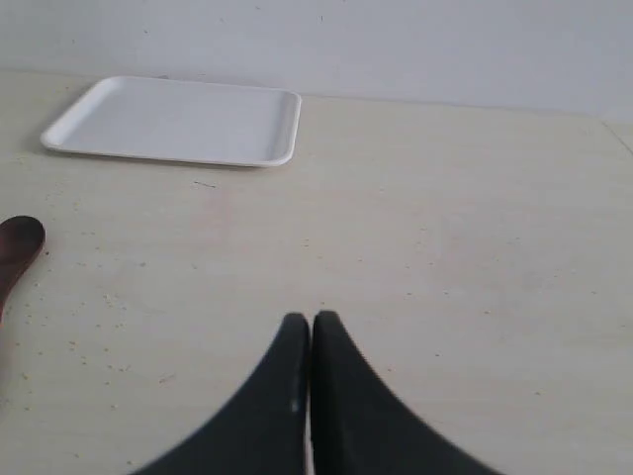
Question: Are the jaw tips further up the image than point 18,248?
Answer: no

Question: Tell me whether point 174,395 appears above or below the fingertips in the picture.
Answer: below

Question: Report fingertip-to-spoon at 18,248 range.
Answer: approximately 34.2 centimeters

